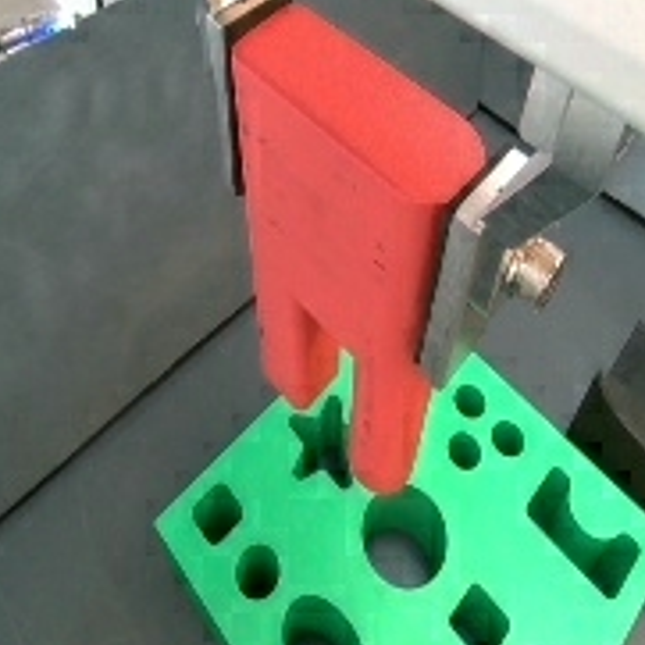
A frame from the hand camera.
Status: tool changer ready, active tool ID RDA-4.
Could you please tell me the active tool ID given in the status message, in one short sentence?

The active tool ID is RDA-4.

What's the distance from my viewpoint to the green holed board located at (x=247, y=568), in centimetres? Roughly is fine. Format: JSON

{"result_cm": 34}

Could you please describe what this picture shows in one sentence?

A gripper is holding a red two-pronged block above a green board with holes of various shapes.

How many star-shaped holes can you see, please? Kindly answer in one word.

One

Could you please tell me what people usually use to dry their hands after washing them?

A towel

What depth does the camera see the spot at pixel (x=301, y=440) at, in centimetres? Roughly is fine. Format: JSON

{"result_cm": 37}

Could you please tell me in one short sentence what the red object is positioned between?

The red object is between the two metal jaws of the gripper.

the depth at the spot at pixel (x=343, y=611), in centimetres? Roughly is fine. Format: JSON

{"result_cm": 31}

